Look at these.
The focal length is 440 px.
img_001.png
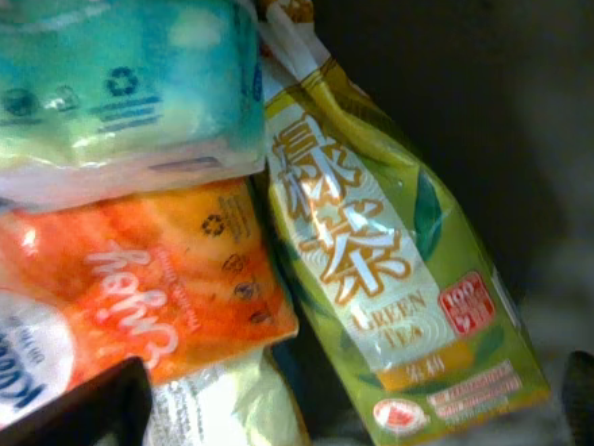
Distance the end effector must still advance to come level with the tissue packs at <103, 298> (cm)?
2.5 cm.
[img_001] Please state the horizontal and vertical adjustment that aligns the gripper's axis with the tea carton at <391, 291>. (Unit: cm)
0.9 cm right and 0.7 cm up.
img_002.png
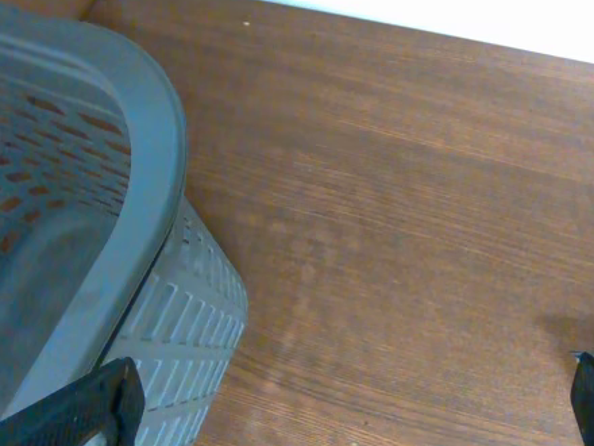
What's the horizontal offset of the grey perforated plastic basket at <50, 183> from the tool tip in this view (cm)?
26.8 cm left.
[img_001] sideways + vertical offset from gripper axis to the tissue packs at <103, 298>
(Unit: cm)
6.8 cm left and 0.3 cm up.
